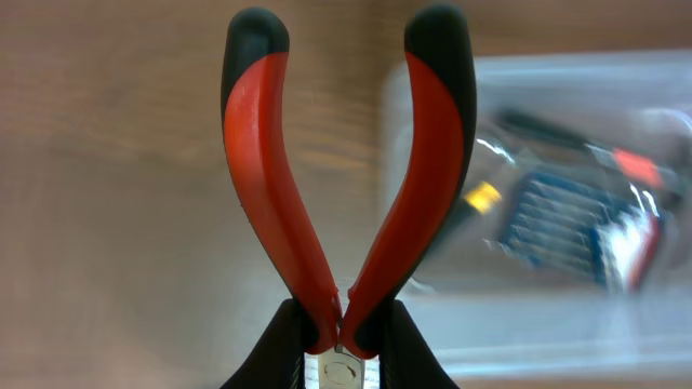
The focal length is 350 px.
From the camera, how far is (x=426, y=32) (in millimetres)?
63

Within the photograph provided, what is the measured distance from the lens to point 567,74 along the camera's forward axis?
0.301 m

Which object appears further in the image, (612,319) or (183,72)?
(612,319)

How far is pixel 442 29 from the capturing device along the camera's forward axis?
2.47 inches

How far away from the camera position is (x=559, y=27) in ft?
0.983

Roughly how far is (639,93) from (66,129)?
0.491 m

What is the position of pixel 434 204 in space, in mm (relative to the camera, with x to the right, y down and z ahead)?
(18, 2, 73)

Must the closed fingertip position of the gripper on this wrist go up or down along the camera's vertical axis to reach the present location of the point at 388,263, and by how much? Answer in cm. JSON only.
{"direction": "up", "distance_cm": 1.8}

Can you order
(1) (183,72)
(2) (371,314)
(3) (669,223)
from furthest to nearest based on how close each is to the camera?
(3) (669,223)
(1) (183,72)
(2) (371,314)

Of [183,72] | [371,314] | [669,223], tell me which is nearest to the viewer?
[371,314]

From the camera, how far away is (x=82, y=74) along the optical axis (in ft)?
0.944

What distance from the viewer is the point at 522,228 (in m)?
0.307

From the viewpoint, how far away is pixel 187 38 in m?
0.289

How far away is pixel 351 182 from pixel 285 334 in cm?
23.2

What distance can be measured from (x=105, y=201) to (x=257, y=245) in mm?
134

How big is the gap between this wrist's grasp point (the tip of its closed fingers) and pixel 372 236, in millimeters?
210

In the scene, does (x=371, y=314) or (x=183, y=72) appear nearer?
(x=371, y=314)

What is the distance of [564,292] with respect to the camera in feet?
1.023

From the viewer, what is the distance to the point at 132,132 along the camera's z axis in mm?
292

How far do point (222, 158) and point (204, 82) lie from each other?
0.211 feet

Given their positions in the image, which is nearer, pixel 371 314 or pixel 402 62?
pixel 371 314

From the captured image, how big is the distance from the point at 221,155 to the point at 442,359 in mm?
263

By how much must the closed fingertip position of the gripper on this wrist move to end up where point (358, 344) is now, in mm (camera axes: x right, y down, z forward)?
(4, 4, -7)

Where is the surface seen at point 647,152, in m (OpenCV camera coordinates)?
(0.264, -0.037, 0.307)

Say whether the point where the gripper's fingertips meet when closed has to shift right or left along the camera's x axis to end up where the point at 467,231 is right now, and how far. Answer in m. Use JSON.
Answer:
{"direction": "right", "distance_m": 0.105}

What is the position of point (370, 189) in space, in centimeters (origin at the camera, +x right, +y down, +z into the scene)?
(1.9, -0.5, 30.1)
